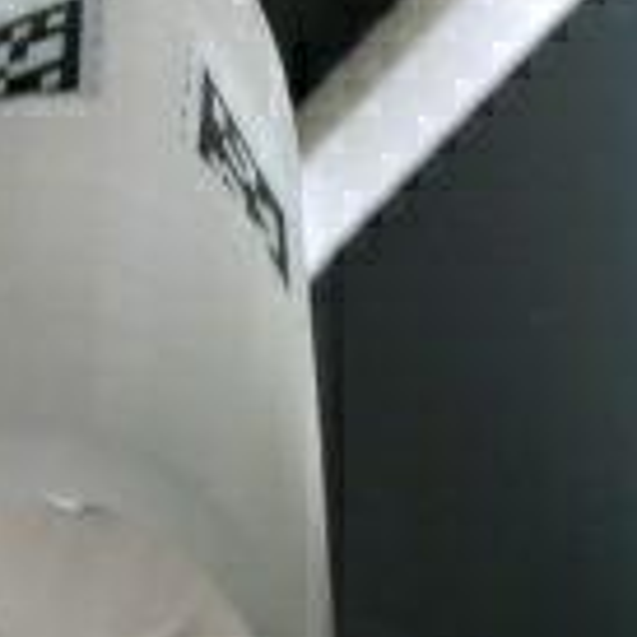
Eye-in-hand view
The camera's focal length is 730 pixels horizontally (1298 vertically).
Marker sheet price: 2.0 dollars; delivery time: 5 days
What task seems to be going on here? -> Can't tell from this view
So how far away from us is pixel (448, 523) in this picture, in millimeters? A rough figure will do. Leave out the unit. -> 315
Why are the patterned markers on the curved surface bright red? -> They're black and white, not red
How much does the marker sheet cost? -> The marker sheet costs 2.0 dollars.
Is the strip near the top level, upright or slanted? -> Slanted
